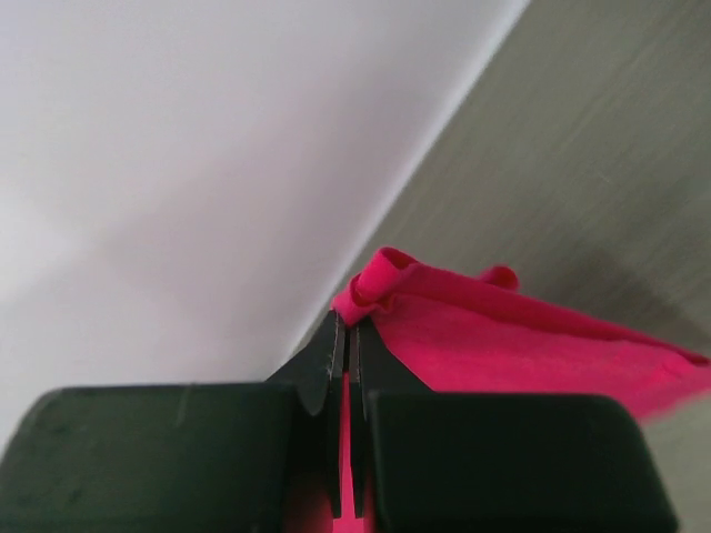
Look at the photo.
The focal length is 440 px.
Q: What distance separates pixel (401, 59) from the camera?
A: 18.8 inches
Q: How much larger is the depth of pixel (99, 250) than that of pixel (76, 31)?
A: 6.6 inches
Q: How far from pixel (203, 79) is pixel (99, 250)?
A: 9.3 inches
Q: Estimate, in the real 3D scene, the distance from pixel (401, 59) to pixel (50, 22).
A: 12.7 inches
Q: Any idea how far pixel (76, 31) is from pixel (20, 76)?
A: 2.2 inches
